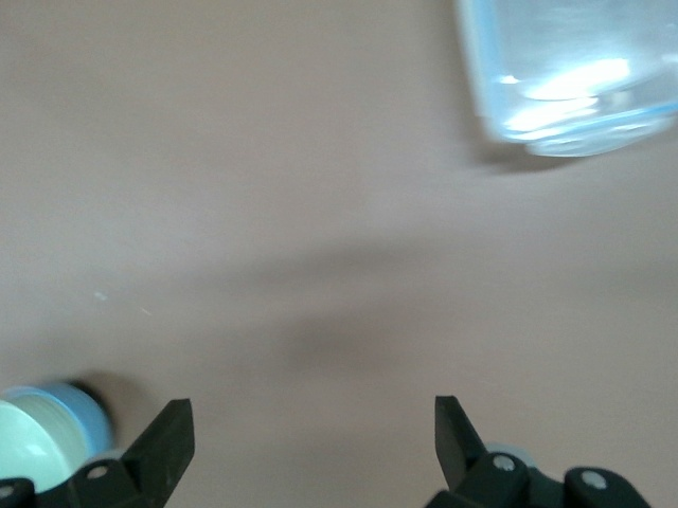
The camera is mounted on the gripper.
Operator: the depth at the blue wall seen at (82, 418)? Tell me briefly.
Robot: Approximately 16.8 inches.
Operator: depth of the green bowl seen at (24, 451)
Tell me briefly.
Robot: 15.9 inches, roughly.
Operator: The blue wall seen at (82, 418) and the spot at (24, 446): distance? Tell me briefly.
Robot: 2.0 inches
Operator: Which one is deeper in the image, the spot at (91, 330) or the spot at (436, 164)? Tell me briefly.
Robot: That's the spot at (91, 330).
